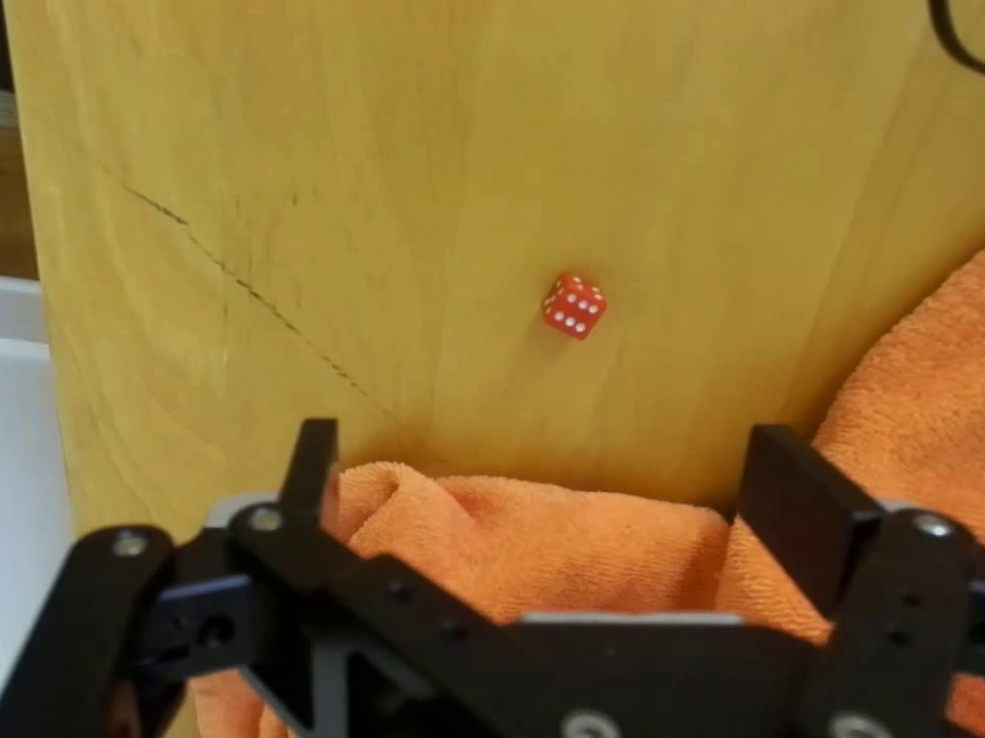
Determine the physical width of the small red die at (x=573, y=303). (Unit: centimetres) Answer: ~1.9 centimetres
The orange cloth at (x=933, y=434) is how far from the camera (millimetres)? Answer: ~236 millimetres
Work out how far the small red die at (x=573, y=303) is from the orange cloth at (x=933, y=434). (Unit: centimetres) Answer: ~11.8 centimetres
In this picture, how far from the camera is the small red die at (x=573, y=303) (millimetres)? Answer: ~250 millimetres
